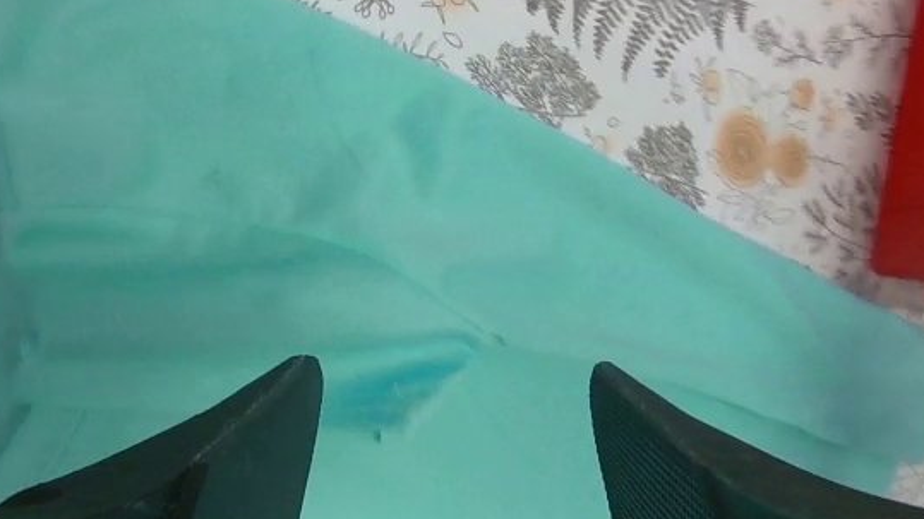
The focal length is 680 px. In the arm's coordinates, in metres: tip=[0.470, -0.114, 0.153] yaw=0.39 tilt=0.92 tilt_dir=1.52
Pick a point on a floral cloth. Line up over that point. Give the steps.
Floral cloth: at (707, 28)
Spot straight below the gripper: (294, 316)
Gap right in the picture ≈ 0.210 m
Gap up in the picture ≈ 0.140 m
Picture right, in the arm's axes = (cos(yaw), sin(yaw)) = (cos(0.39), sin(0.39)) = (0.925, 0.380)
Picture up, in the arm's axes = (-sin(yaw), cos(yaw)) = (-0.380, 0.925)
Move = gap right × picture right + gap up × picture up = 0.210 × (0.925, 0.380) + 0.140 × (-0.380, 0.925) = (0.141, 0.209) m
New position = tip + move = (0.470, -0.114) + (0.141, 0.209) = (0.611, 0.095) m
Distance to move = √(0.141² + 0.209²) = 0.252 m
Lined up before the move (within 0.02 m)? 0.252 ≥ 0.02, so no
